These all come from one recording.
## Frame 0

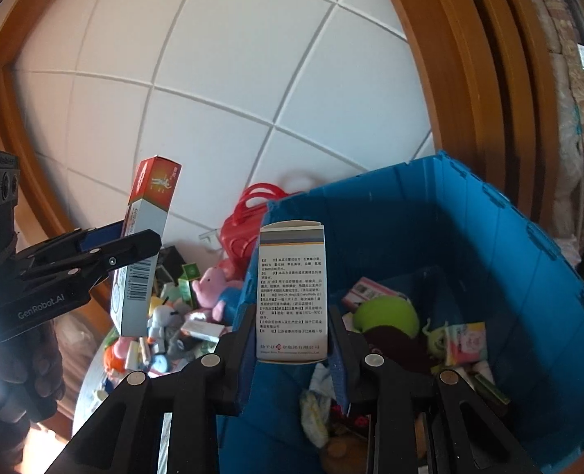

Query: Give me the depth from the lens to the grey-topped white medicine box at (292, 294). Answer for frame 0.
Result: 10.6 centimeters
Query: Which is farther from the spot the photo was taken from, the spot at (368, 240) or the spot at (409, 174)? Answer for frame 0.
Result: The spot at (368, 240)
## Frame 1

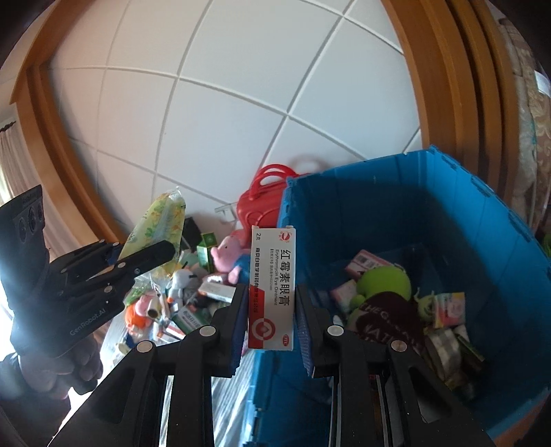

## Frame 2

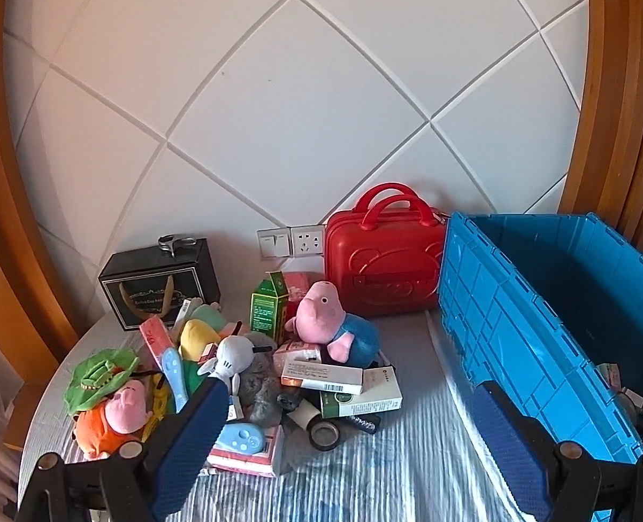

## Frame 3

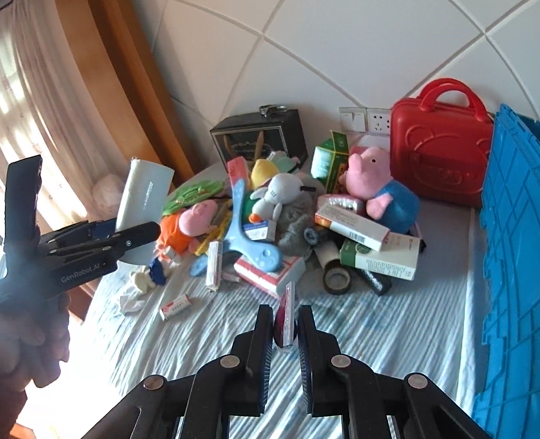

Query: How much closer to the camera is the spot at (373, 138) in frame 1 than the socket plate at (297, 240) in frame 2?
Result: 20.1 centimeters
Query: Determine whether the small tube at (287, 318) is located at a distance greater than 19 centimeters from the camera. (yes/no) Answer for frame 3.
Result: No
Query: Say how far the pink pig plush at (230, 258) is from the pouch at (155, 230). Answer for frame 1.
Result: 49.6 centimeters
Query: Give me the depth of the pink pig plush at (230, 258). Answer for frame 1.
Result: 64.1 centimeters
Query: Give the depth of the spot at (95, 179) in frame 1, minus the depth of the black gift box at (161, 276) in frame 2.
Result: 15.8 centimeters
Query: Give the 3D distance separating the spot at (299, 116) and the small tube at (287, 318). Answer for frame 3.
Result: 76.7 centimeters
